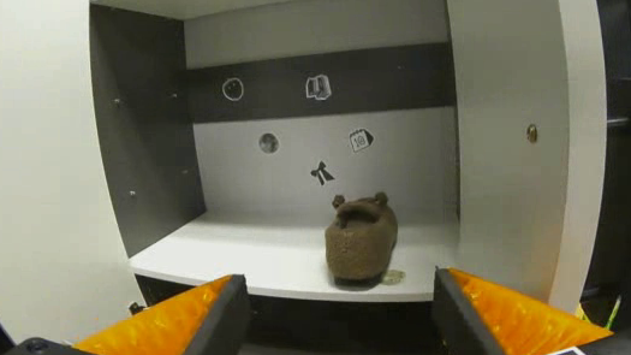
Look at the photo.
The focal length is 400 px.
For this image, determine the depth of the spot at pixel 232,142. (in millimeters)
740 millimetres
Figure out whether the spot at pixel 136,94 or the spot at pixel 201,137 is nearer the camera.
the spot at pixel 136,94
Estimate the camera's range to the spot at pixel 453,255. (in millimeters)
491 millimetres
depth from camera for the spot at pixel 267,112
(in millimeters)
705 millimetres
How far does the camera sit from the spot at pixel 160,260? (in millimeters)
545 millimetres
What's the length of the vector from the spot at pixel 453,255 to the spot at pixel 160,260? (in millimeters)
422 millimetres
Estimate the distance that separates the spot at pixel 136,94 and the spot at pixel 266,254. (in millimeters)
353 millimetres
